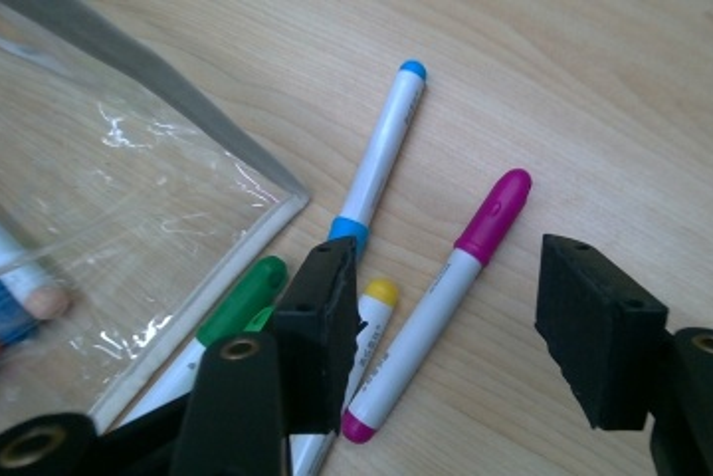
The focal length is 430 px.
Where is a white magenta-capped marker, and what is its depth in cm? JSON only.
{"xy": [442, 302], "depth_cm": 18.3}
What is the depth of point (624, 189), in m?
0.203
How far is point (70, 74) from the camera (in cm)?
24.2
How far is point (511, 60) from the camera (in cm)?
22.5
